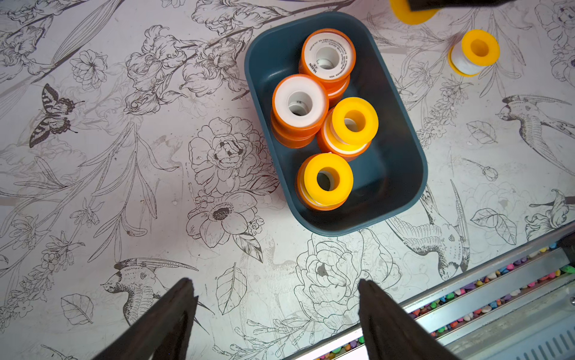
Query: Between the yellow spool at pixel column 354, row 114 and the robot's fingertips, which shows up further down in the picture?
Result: the robot's fingertips
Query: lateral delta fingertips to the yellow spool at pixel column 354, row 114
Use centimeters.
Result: 9.8 centimeters right
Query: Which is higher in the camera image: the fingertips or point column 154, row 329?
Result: the fingertips
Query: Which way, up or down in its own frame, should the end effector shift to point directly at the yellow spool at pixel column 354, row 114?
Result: up
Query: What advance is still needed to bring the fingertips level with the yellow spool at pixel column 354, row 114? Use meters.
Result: around 0.202 meters
